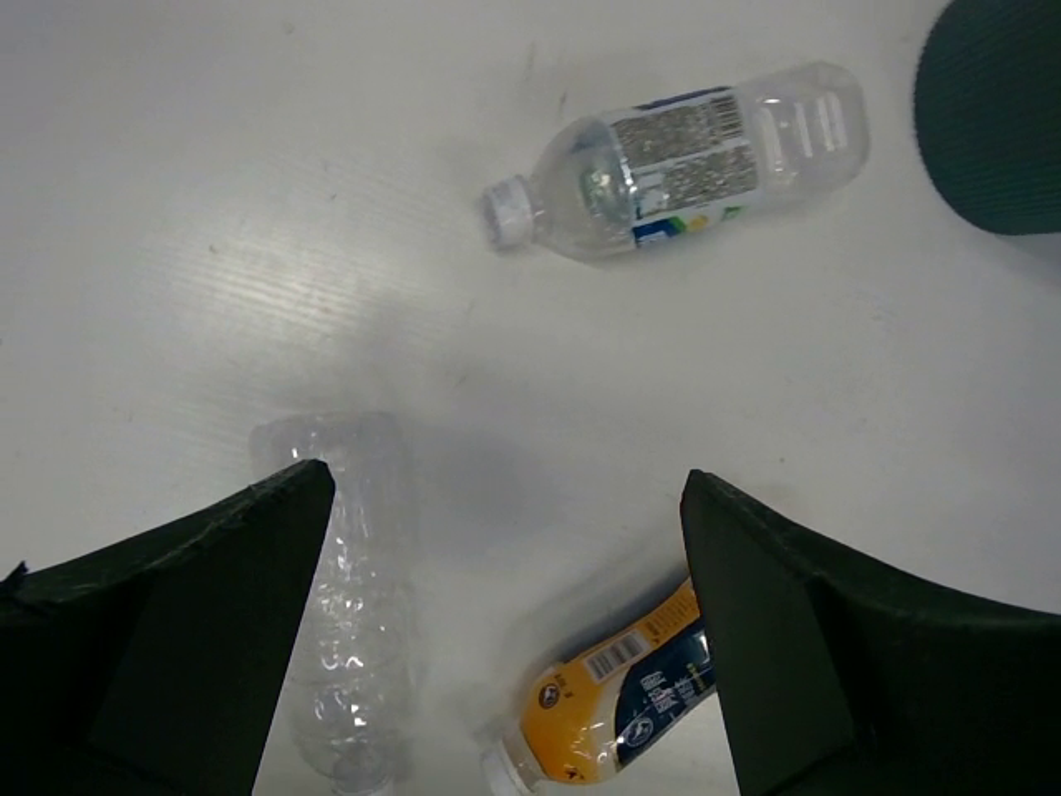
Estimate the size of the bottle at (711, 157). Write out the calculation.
Real size ≈ 19.6 cm
Edges: (487, 214), (866, 119)
Size in the image = √((866 − 487)² + (214 − 119)²) = 391 px
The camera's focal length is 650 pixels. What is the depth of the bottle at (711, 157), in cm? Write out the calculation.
Depth = focal length × real size / size in the image = 650 × 19.6 / 391 = 32.6 cm
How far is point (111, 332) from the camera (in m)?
0.313
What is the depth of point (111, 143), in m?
0.304
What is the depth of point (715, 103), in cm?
30.5
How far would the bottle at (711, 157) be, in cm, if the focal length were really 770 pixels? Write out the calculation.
Depth = focal length × real size / size in the image = 770 × 19.6 / 391 = 38.6 cm
